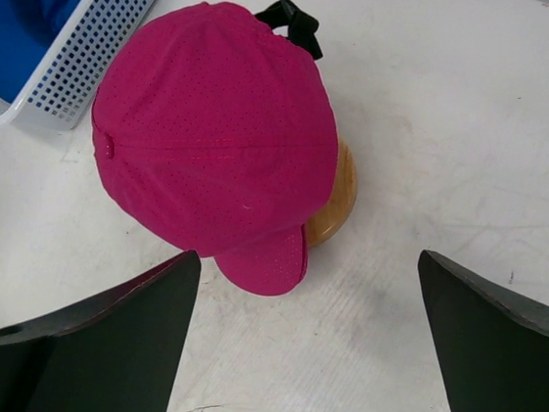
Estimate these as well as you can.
[request] The pink hat — how wide is it in reality, in millimeters?
[reply] Maybe 161 mm.
[request] From where this photo was taken, how far away is the wooden disc, in millimeters?
[reply] Roughly 401 mm.
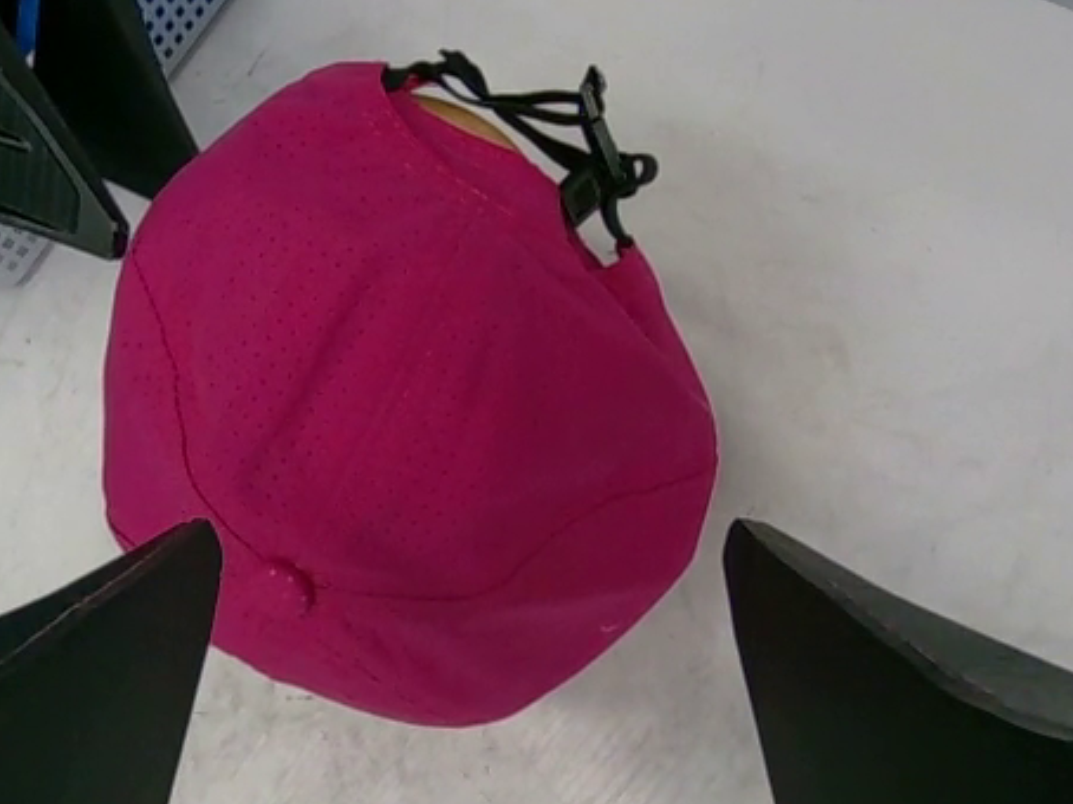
[request] From where this photo was taken, how far away is the pink hat, in millimeters?
[reply] Roughly 204 mm.
